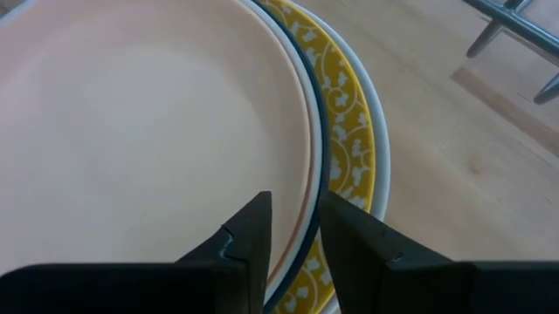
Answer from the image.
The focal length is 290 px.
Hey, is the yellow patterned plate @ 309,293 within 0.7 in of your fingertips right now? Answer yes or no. No
